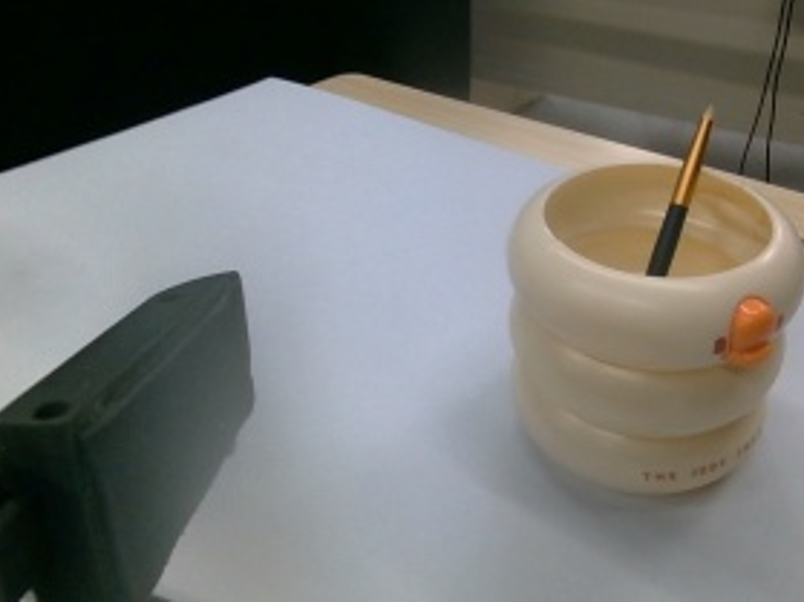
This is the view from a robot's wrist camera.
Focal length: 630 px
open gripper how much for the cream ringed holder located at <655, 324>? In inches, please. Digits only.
3.7
